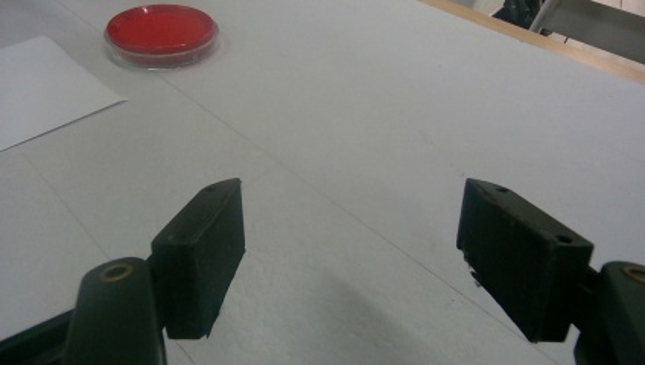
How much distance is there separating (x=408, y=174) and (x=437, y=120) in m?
0.061

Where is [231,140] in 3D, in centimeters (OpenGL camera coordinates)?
(-5.2, 2.5, -19.1)

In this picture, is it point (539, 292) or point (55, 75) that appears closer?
point (539, 292)

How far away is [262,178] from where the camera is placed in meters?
0.175

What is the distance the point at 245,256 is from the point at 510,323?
0.114 meters

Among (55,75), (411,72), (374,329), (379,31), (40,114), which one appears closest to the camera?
(374,329)

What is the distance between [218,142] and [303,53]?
12.0 centimetres

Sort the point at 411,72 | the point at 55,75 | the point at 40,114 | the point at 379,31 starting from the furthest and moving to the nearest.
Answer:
the point at 379,31, the point at 411,72, the point at 55,75, the point at 40,114

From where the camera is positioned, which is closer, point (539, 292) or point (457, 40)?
point (539, 292)

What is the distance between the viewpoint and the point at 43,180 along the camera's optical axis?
0.159m

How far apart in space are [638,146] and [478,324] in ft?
0.662

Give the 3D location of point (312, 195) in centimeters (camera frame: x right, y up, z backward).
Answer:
(-0.4, -0.6, -17.1)

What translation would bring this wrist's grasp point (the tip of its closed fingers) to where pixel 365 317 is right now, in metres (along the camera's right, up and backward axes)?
(0.009, -0.045, -0.019)

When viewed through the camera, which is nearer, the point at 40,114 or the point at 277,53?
the point at 40,114

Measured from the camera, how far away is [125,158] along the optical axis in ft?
0.571

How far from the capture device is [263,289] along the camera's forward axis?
0.135 meters

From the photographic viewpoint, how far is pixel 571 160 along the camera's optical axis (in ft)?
0.694

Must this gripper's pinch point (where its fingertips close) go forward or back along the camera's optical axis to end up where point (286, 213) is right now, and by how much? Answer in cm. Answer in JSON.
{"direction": "forward", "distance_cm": 4.9}

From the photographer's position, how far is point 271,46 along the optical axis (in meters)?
0.270

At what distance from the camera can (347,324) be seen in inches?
5.07

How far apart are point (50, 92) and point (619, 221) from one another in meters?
0.341

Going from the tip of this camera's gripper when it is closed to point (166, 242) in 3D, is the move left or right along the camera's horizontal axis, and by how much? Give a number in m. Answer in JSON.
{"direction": "left", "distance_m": 0.040}

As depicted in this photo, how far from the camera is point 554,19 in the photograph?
137.4cm

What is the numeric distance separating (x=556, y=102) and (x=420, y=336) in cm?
23.3

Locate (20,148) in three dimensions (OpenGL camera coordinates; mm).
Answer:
(-157, 18, -171)

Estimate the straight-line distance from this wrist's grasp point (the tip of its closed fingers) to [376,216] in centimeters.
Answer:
5.7

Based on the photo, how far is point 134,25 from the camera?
24.5 cm
